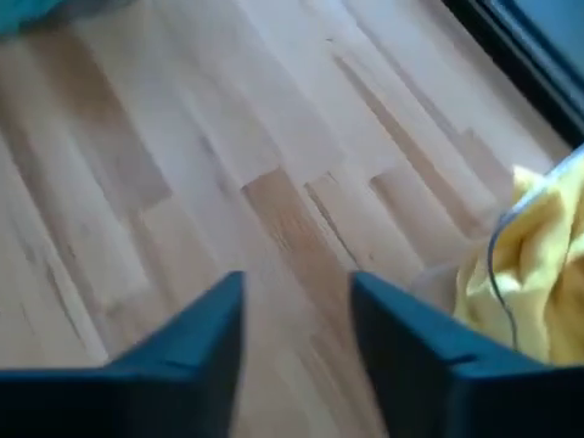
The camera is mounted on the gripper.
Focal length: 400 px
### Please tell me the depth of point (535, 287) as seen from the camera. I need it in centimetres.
Around 21.1 cm.

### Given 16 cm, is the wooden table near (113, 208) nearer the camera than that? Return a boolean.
False

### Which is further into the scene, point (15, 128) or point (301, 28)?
Point (301, 28) is more distant.

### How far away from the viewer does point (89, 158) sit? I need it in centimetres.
It's 28.3 cm away.

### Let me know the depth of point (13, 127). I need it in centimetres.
Roughly 27.9 cm from the viewpoint.

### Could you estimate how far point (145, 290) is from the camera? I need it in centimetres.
Looks like 26.2 cm.

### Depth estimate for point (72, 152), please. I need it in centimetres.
Looks like 28.2 cm.

